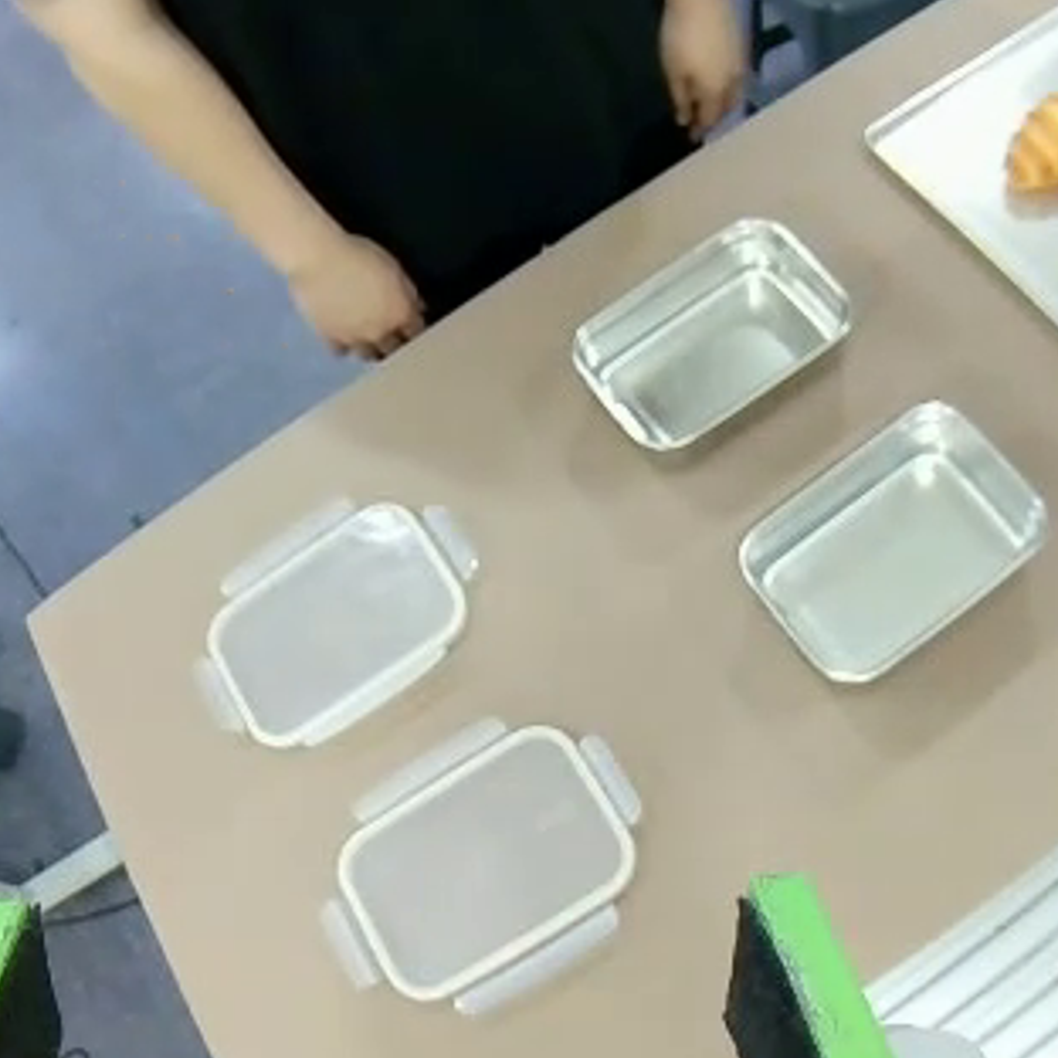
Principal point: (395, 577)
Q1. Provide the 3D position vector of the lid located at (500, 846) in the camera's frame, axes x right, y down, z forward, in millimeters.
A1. [70, 180, 813]

